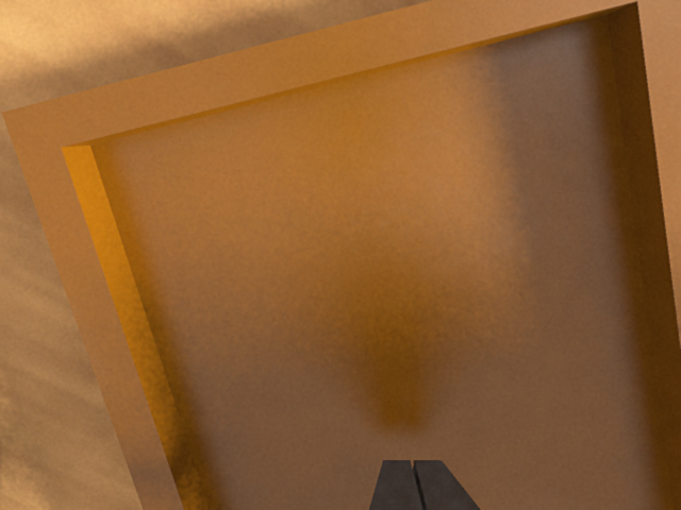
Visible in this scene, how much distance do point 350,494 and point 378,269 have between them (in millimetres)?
51

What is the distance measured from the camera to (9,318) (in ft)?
0.398

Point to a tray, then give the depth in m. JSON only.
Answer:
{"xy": [384, 257], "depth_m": 0.114}

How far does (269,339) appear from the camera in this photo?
118 millimetres

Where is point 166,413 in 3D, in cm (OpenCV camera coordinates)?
(-3.5, 3.2, 11.6)

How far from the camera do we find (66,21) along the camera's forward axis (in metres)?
0.108

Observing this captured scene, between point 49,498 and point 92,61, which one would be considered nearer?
point 92,61

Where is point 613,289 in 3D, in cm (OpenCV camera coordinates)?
(5.5, 0.7, 11.4)

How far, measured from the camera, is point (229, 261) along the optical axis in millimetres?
115

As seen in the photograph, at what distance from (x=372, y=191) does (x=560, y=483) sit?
0.076 m

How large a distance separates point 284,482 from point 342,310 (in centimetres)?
4.1

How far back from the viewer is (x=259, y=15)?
107 mm

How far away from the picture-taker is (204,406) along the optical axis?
4.79 inches

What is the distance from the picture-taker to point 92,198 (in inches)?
4.17

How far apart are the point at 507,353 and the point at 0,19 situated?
11.8 centimetres

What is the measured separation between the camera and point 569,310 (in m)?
0.116
